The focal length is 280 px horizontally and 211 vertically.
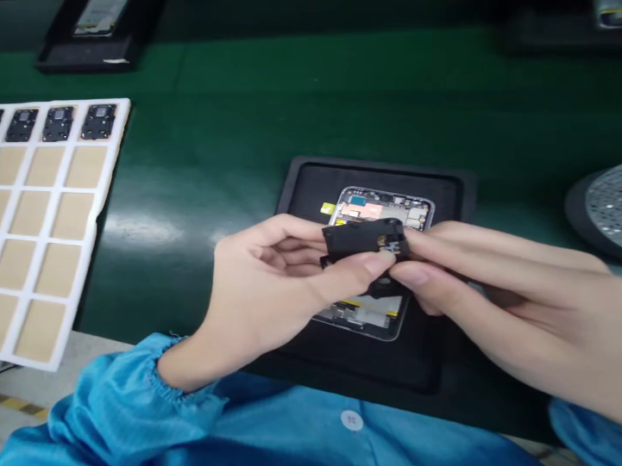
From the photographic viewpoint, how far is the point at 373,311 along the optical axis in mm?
276

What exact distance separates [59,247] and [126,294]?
10.9cm

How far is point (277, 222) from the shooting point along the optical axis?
17.9 cm

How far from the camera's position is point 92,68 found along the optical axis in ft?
0.95

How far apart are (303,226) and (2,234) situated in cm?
35.7

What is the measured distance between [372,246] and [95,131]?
1.139 ft

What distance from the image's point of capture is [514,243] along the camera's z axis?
18.6cm

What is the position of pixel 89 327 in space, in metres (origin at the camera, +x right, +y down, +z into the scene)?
(-0.222, 0.136, 0.244)

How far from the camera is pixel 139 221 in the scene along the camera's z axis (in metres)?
0.27

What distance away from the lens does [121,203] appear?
0.27 m

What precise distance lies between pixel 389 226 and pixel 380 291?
60 mm

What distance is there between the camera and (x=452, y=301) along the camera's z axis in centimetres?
18.1

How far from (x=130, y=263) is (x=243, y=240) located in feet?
0.56

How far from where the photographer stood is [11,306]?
0.735 ft

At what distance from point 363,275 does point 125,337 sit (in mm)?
239

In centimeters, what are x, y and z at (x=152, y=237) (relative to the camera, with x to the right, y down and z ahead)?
(-16.3, 1.0, 26.5)

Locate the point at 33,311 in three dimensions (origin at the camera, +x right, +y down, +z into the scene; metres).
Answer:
(-0.289, 0.120, 0.229)

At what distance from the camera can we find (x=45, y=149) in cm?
25.6
